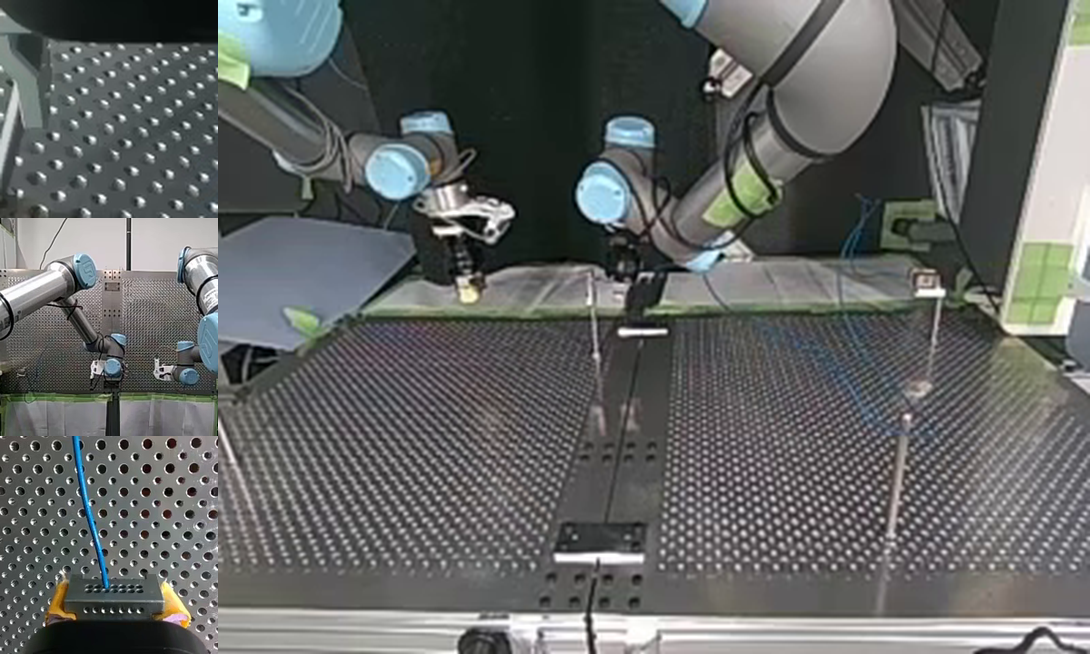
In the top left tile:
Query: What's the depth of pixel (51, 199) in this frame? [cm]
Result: About 27.2 centimetres.
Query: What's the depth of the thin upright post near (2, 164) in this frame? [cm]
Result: About 23.6 centimetres.
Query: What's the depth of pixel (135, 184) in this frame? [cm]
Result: About 29.4 centimetres.
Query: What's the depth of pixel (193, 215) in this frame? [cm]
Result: About 28.9 centimetres.
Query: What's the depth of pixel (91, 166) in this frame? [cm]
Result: About 29.7 centimetres.
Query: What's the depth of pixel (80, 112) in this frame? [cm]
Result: About 32.5 centimetres.
